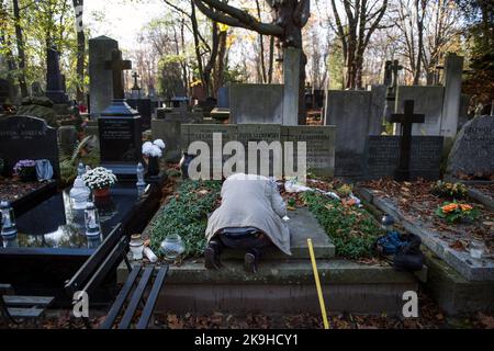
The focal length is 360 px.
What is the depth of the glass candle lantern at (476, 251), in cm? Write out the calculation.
Endpoints: (476, 241), (477, 258)
True span ≈ 20.1 cm
Span in pixels = √((477 − 476)² + (258 − 241)²) = 17 px
Distance = focal length × true span ÷ span in pixels = 360 × 20.1 ÷ 17 = 425.6 cm
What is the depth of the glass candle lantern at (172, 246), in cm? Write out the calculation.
Endpoints: (174, 233), (174, 262)
True span ≈ 34.4 cm
Span in pixels = 262 − 233 = 29 px
Distance = focal length × true span ÷ span in pixels = 360 × 34.4 ÷ 29 = 427.0 cm
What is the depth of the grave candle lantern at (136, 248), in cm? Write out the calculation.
Endpoints: (136, 233), (136, 260)
True span ≈ 31.4 cm
Span in pixels = 260 − 233 = 27 px
Distance = focal length × true span ÷ span in pixels = 360 × 31.4 ÷ 27 = 418.7 cm
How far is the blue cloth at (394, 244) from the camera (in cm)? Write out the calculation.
Endpoints: (376, 242), (407, 242)
True span ≈ 37.5 cm
Span in pixels = 407 − 376 = 31 px
Distance = focal length × true span ÷ span in pixels = 360 × 37.5 ÷ 31 = 435.5 cm
